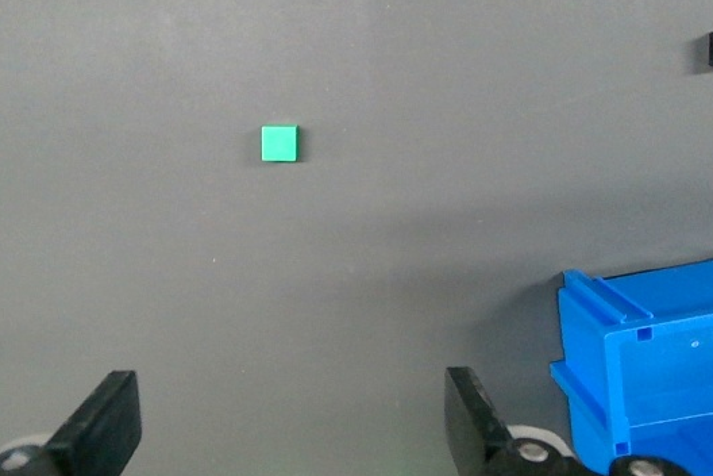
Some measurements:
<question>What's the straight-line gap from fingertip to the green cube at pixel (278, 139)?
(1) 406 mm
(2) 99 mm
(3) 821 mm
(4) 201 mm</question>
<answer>1</answer>
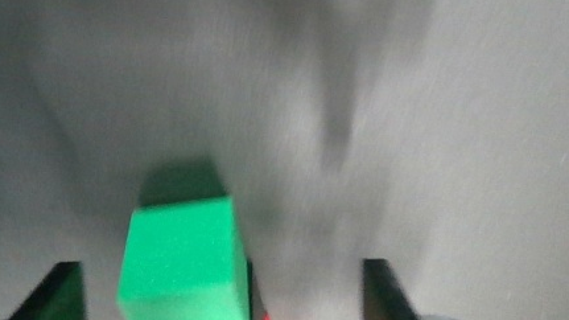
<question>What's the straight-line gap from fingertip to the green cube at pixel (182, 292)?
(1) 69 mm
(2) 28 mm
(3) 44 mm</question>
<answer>2</answer>
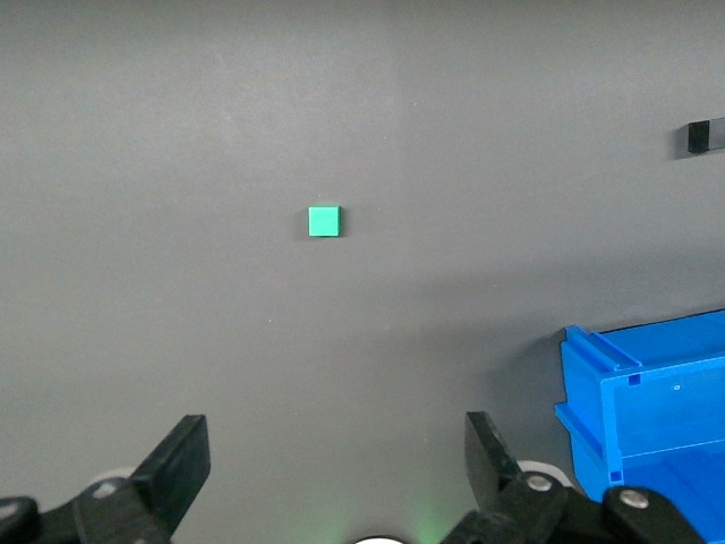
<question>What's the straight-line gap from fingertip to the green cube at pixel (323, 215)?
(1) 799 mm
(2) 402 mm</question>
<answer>2</answer>
